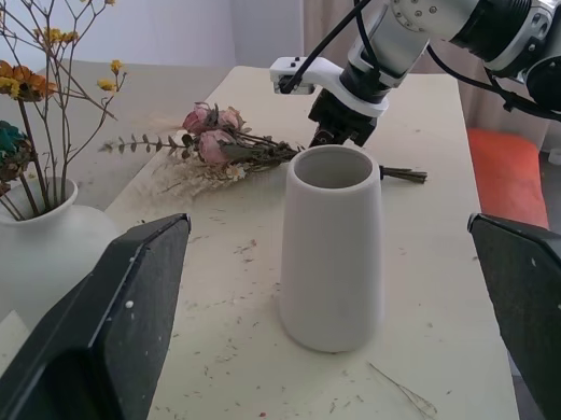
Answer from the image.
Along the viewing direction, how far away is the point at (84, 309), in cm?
6

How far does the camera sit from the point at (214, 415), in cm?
28

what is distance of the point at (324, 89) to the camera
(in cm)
43

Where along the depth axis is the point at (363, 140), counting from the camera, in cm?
44

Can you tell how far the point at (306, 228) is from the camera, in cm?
26

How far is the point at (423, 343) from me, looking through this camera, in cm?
31

